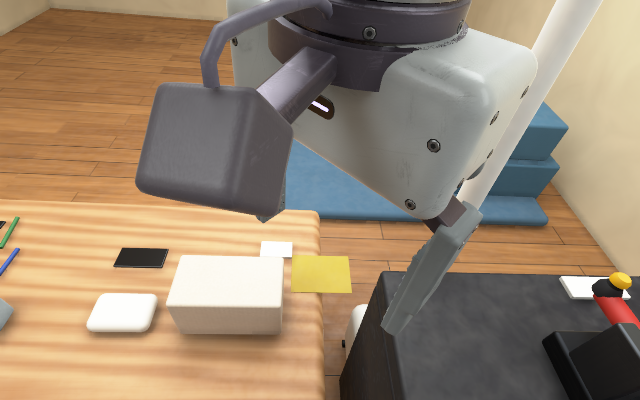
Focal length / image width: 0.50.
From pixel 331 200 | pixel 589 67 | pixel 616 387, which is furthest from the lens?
pixel 589 67

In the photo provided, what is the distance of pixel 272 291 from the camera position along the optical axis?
0.78 metres

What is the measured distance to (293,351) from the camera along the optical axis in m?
0.84

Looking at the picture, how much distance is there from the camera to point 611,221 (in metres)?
1.75

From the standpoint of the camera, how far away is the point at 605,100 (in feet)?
5.93

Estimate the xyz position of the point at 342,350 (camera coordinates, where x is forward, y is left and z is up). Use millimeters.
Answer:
(1307, -89, -594)

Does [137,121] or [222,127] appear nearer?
[222,127]

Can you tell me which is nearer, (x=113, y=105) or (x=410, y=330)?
(x=410, y=330)

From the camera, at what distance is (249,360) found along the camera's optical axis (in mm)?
822

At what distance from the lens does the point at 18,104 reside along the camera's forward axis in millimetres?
2298

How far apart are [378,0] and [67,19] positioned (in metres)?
4.62

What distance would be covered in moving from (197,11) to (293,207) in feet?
10.30

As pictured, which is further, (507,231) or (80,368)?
(507,231)

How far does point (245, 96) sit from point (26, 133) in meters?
2.76

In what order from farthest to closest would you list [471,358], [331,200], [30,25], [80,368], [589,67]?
[30,25] > [589,67] > [331,200] > [80,368] > [471,358]

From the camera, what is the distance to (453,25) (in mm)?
97

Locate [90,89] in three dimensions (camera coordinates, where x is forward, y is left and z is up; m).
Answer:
(2.510, 1.740, 0.838)

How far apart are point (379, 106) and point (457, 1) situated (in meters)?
0.04

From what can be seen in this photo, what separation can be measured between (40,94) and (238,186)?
318.8 centimetres

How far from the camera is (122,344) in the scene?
2.704 ft

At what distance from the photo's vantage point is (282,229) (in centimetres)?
112.1

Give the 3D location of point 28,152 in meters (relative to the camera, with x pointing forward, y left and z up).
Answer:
(1.964, 1.728, 0.282)

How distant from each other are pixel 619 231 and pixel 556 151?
2.105 ft
